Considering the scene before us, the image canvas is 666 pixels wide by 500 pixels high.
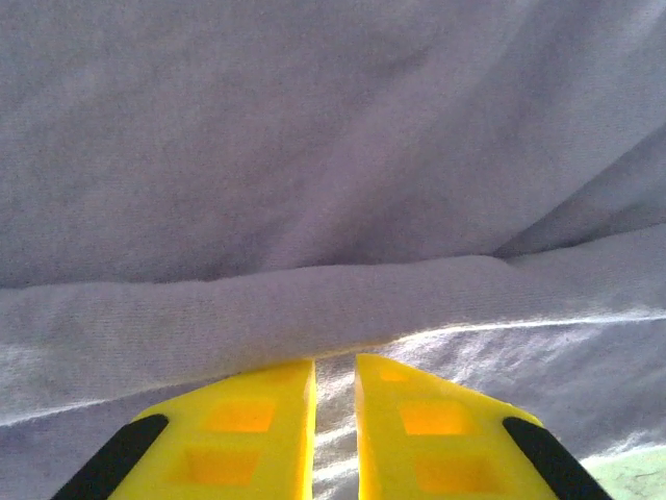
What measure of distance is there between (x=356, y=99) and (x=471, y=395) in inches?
2.57

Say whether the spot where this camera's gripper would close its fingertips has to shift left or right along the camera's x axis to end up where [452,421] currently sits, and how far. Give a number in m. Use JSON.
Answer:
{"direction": "right", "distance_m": 0.020}

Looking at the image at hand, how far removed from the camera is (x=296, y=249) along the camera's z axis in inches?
3.82

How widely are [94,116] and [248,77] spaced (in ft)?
0.103

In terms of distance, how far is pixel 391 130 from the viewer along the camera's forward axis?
0.312 feet

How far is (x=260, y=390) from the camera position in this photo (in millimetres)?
74

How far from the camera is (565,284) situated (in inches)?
4.10

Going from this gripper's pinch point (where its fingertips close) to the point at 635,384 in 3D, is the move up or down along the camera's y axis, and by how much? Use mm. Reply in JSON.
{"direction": "down", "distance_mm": 20}

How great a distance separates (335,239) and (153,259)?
0.042 m

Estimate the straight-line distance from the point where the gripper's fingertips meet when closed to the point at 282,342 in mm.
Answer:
20

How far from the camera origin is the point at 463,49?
0.093 m

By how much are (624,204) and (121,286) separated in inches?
5.39

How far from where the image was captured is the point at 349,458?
0.398 ft

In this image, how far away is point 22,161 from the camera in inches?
3.12

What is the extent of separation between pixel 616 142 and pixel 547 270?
0.042 m

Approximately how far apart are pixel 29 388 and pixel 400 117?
0.096m

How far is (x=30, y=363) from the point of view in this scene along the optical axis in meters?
0.078

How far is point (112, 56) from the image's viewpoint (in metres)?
0.077

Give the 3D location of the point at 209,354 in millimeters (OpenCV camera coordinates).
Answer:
(-24, 21, 79)

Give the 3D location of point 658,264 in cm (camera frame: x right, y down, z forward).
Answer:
(9.0, 0.4, 11.1)

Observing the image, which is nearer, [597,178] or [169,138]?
[169,138]

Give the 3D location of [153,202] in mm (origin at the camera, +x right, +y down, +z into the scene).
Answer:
(-38, -10, 88)

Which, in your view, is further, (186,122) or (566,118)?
(566,118)

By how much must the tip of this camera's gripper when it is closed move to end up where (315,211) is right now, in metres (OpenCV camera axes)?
(-0.005, -0.038, 0.002)

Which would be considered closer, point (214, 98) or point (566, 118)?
point (214, 98)
